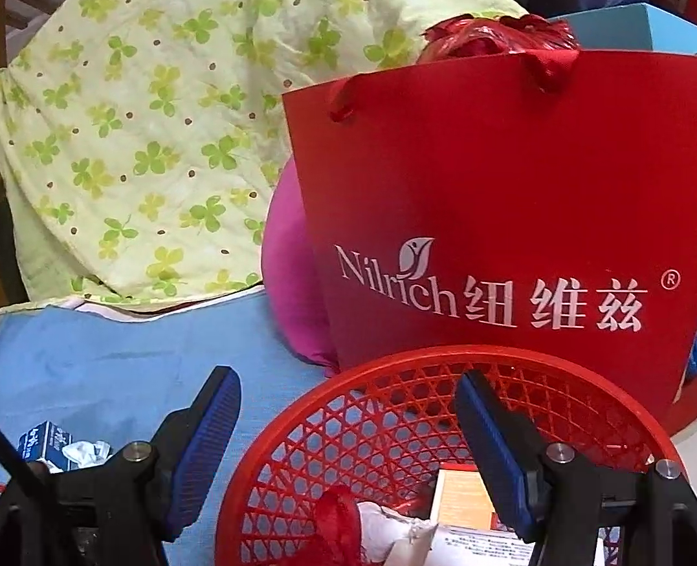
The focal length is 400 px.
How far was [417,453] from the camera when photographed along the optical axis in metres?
0.281

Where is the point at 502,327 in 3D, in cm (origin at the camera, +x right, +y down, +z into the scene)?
(10.4, 3.1, 25.3)

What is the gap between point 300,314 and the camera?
50.5cm

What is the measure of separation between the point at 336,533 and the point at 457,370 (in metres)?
0.134

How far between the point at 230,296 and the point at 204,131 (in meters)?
0.463

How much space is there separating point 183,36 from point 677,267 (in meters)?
1.157

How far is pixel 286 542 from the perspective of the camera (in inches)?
7.45

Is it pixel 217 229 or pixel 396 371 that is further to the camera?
pixel 217 229

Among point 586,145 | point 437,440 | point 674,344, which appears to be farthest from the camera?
point 437,440

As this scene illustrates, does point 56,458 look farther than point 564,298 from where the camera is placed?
Yes

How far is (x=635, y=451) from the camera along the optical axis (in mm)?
170

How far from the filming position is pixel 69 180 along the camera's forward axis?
2.870 ft

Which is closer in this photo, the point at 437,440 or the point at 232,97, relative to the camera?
the point at 437,440

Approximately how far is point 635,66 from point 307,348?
465 millimetres

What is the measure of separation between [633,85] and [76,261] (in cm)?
121.8

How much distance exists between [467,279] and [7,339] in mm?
886

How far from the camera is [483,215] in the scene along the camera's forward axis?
0.725 feet

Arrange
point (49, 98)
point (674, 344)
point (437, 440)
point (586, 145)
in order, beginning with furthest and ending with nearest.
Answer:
1. point (49, 98)
2. point (437, 440)
3. point (674, 344)
4. point (586, 145)

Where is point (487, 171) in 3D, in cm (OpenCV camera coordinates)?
(7.8, -6.1, 20.6)

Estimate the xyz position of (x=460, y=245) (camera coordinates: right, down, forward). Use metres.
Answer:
(0.070, -0.023, 0.239)

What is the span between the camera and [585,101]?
0.530 feet

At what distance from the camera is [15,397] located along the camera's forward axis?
0.512m

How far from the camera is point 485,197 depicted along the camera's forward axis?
0.704 feet
